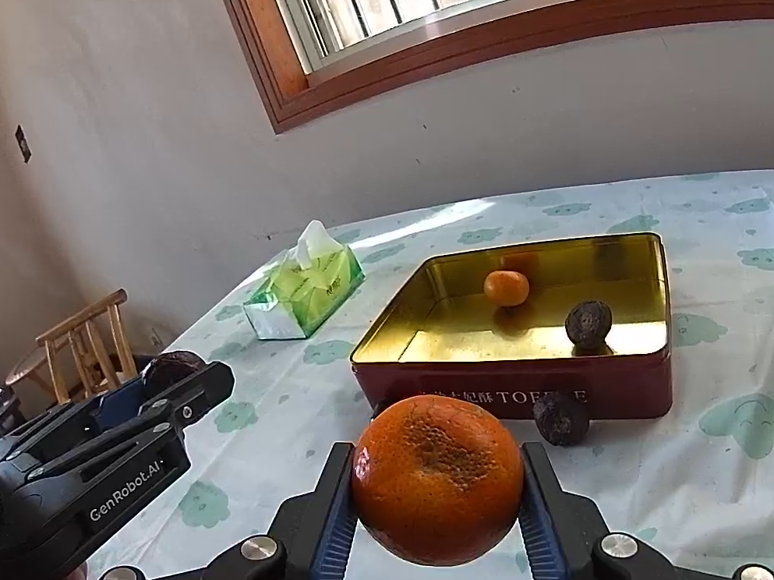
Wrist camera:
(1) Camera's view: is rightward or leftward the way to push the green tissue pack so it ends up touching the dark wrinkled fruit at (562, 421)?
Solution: rightward
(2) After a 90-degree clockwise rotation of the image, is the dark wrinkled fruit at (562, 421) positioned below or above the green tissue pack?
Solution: below
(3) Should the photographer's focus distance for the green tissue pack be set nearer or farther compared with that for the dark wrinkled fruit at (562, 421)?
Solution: farther
